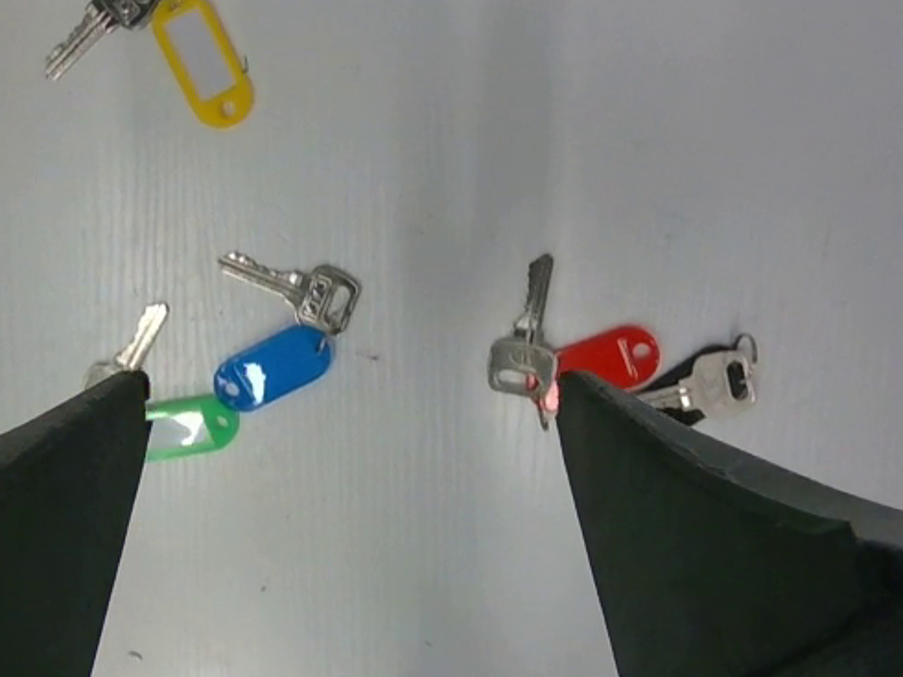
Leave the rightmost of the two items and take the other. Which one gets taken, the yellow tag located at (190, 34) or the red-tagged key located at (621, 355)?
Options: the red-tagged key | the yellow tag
the yellow tag
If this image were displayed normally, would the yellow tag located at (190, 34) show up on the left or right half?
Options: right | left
left
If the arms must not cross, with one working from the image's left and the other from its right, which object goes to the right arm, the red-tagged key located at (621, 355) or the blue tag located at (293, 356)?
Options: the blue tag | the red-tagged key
the red-tagged key
